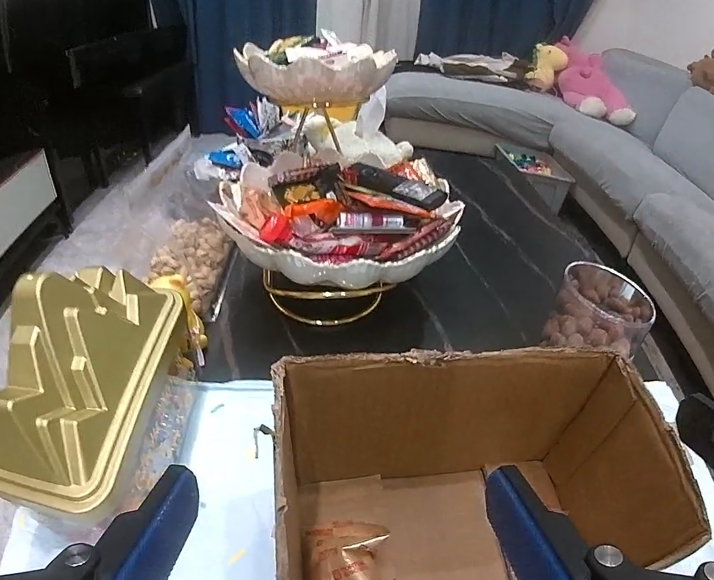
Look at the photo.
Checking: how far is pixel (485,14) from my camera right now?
2.032 m

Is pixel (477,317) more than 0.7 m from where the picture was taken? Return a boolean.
false

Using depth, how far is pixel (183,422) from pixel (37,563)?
0.193 m

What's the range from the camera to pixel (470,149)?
1.751 m

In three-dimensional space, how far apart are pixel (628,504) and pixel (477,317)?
0.305 m

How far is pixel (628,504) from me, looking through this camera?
0.219 m

